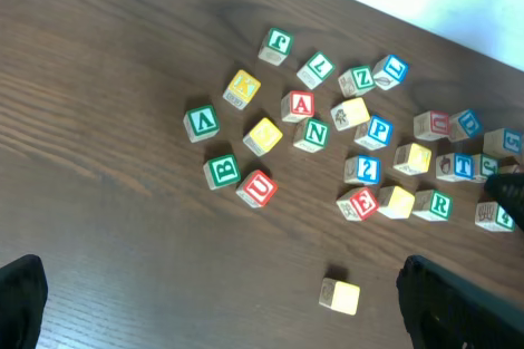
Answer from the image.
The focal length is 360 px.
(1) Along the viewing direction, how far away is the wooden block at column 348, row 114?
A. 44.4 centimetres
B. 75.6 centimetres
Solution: A
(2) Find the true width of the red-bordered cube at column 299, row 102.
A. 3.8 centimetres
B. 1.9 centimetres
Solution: A
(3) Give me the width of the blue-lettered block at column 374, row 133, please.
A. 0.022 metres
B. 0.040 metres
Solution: B
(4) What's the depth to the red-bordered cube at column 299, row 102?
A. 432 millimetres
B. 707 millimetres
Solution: A
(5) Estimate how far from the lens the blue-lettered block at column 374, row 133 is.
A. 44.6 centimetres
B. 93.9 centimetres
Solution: A
